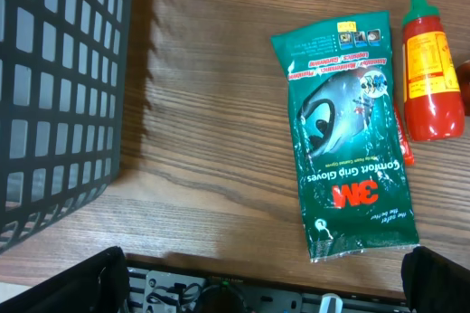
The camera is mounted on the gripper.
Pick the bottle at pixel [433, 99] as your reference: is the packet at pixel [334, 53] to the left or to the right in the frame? left
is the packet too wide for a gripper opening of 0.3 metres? no
